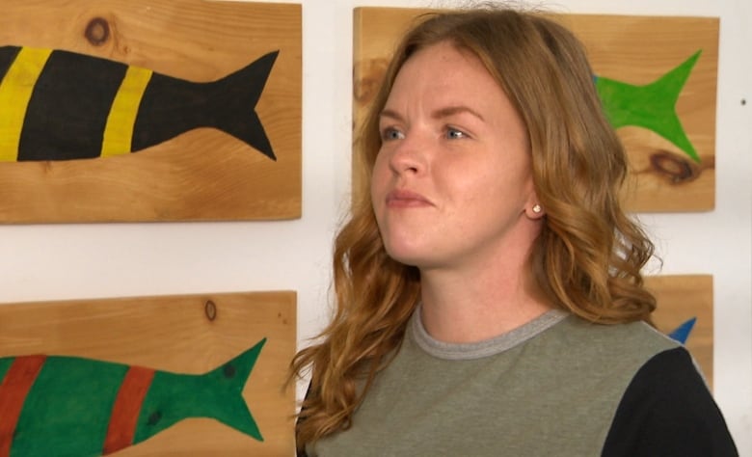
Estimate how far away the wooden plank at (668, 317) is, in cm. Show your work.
Edges: (708, 274), (711, 390)
Real span ~ 21.6 cm
Apparent span = sqrt((711 - 708)**2 + (390 - 274)**2) = 116 px
Focal length ~ 1200 px
Distance = focal length * real span / apparent span = 1200 * 21.6 / 116 = 223.4 cm
